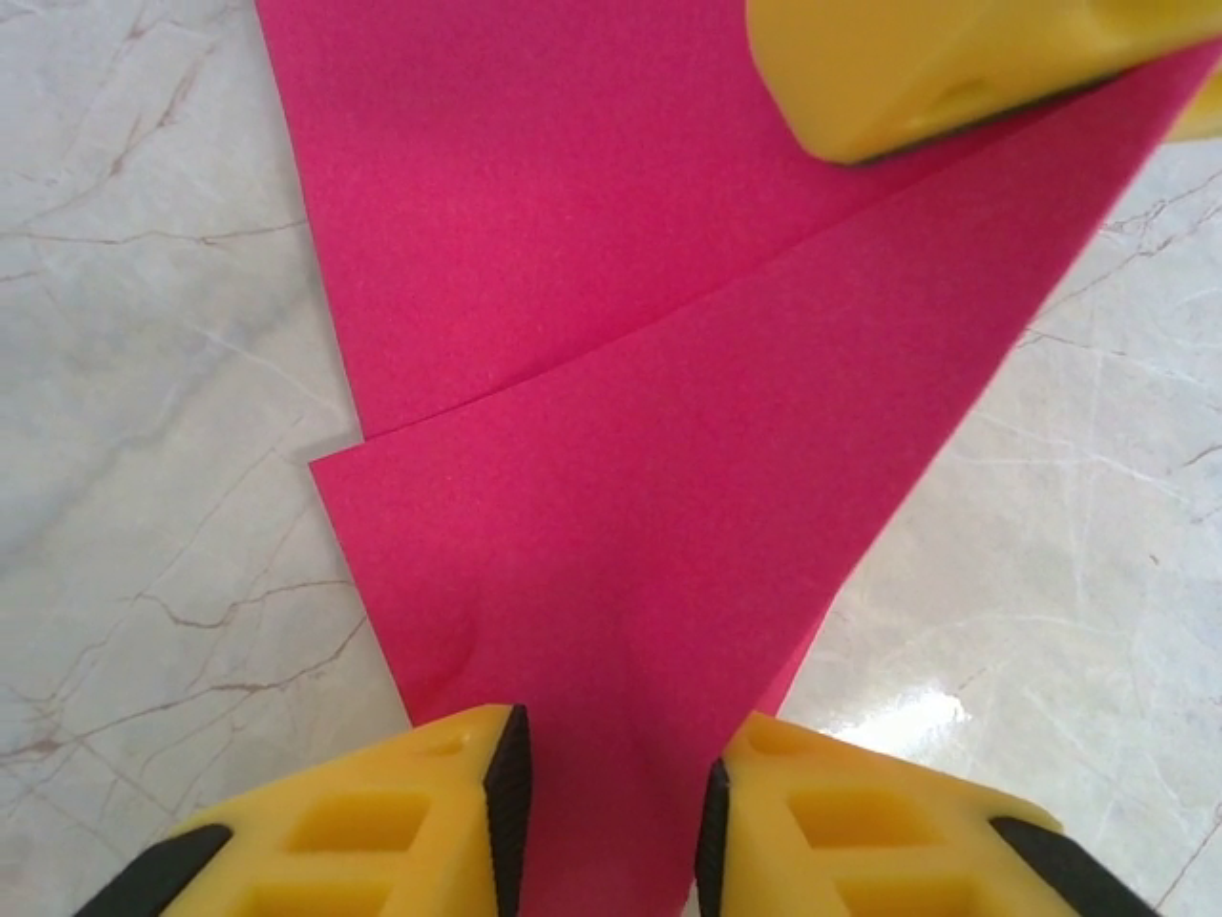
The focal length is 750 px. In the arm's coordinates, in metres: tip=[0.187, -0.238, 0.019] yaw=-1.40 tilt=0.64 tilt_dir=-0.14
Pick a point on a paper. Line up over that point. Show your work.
Paper: at (650, 440)
Going straight down, the gripper lands at: (606, 744)
Gap right in the picture ≈ 0.004 m
Gap up in the picture ≈ 0.038 m
Picture right, in the arm's axes = (cos(yaw), sin(yaw)) = (cos(-1.40), sin(-1.40)) = (0.170, -0.985)
Picture up, in the arm's axes = (-sin(yaw), cos(yaw)) = (0.985, 0.170)
Move = gap right × picture right + gap up × picture up = 0.004 × (0.170, -0.985) + 0.038 × (0.985, 0.170) = (0.038, 0.003) m
Goal = tip + move = (0.187, -0.238) + (0.038, 0.003) = (0.225, -0.235) m
Length of the move = √(0.038² + 0.003²) = 0.038 m
Lined up already (within 0.02 m)? 0.038 ≥ 0.02, so no
